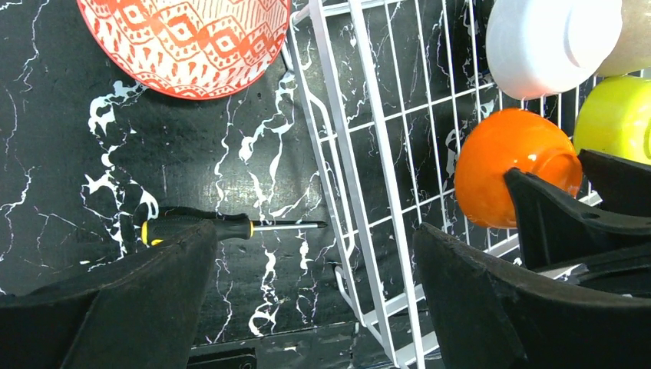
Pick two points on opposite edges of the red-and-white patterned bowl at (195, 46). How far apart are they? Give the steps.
Physical size ≈ 10.0 cm
Edges: (104, 49), (279, 49)
Size in the image = 279 - 104 = 175 px
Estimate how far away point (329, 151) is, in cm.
30.6
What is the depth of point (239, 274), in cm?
30.3
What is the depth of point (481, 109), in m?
0.357
